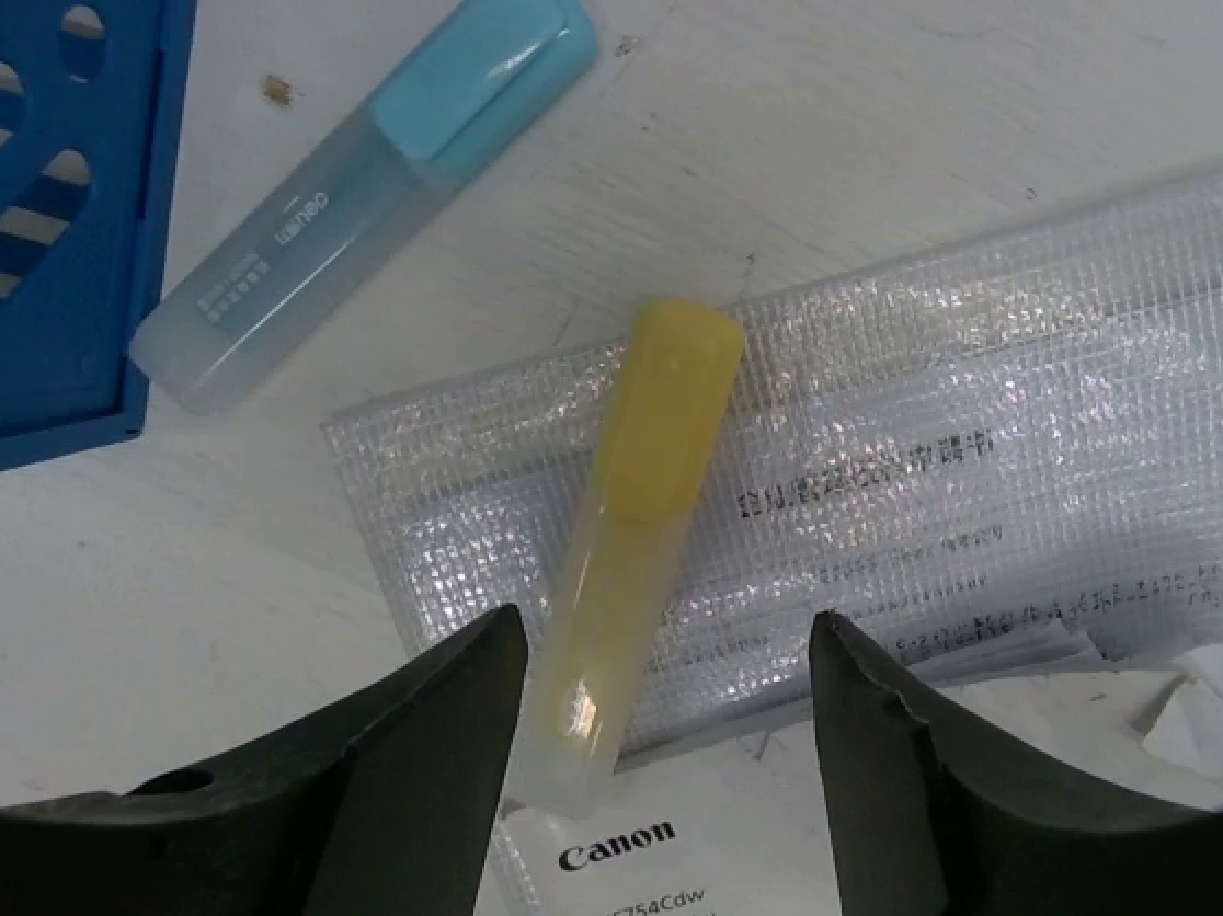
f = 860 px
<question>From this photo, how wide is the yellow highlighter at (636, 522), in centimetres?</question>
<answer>Roughly 2.4 cm</answer>
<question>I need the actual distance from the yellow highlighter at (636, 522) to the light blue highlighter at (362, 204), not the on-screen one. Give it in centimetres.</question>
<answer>Roughly 8.5 cm</answer>
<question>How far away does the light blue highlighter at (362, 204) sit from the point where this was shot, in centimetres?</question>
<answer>Roughly 17.3 cm</answer>
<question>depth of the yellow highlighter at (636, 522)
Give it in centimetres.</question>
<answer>Roughly 18.3 cm</answer>
